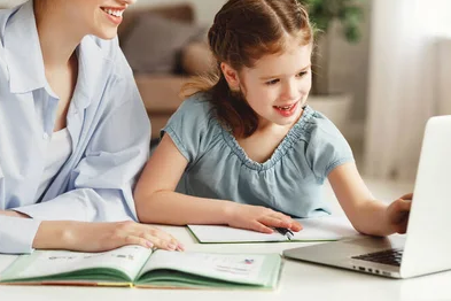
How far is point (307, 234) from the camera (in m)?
1.413
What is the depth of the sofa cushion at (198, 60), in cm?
502.7
